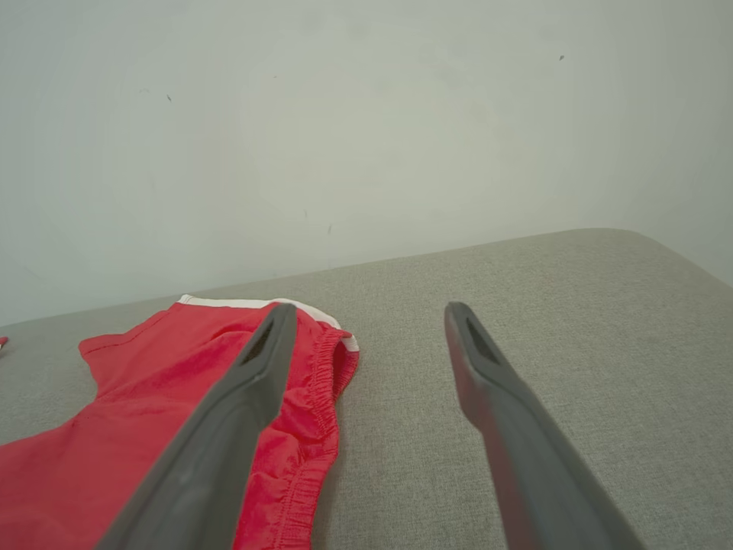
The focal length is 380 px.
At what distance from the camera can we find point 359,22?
0.49m

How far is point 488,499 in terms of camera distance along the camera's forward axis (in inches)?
8.33

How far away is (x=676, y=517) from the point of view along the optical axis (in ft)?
0.61

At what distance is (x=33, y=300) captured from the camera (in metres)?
0.72

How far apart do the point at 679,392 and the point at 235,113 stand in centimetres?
60.1

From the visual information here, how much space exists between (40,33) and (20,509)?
0.60 meters

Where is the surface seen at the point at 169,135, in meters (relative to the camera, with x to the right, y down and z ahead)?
(-0.296, -0.210, 0.570)

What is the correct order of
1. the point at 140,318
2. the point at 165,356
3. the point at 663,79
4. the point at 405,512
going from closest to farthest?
the point at 405,512 → the point at 165,356 → the point at 140,318 → the point at 663,79

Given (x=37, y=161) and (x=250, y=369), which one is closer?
(x=250, y=369)

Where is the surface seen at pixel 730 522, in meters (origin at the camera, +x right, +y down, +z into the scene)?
(0.189, 0.129, 0.177)

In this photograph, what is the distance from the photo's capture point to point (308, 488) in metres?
0.20

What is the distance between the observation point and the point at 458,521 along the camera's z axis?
0.675ft

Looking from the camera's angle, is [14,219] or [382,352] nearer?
[382,352]

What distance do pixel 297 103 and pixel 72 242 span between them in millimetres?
472

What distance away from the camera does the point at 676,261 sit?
0.39m

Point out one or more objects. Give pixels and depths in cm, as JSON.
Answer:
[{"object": "shorts", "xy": [123, 428], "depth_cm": 28.7}]

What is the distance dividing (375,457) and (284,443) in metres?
0.06

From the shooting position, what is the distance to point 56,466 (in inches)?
10.84
